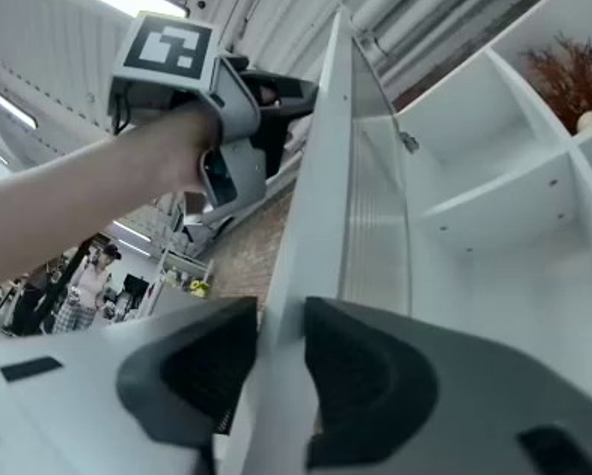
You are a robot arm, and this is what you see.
(1) Is pixel column 274, row 162 located more distant from the camera compared to pixel column 201, row 101?
a) No
b) Yes
Solution: b
(2) What's the camera depth reading for pixel column 404, row 98?
a) 47.0 centimetres
b) 101.1 centimetres
Solution: b
(3) Work out how far pixel column 97, row 112 is from the camera's viewpoint.
a) 203.1 centimetres
b) 521.1 centimetres
c) 325.4 centimetres
Solution: a
(4) Not the pixel distance, the real one: how far is pixel column 418, row 207 from pixel column 431, row 67?
a) 382.1 centimetres
b) 52.5 centimetres
c) 101.7 centimetres
d) 197.1 centimetres
Solution: c
(5) depth of pixel column 146, row 237
a) 512.5 centimetres
b) 147.4 centimetres
c) 955.6 centimetres
d) 274.8 centimetres
Solution: a
(6) Could you tell me how far apart pixel column 201, row 101 and pixel column 404, row 98 really are?
a) 199.8 centimetres
b) 125.3 centimetres
Solution: b
(7) I'm checking: pixel column 418, row 207 further than 18 centimetres from the camera?
a) No
b) Yes
Solution: b
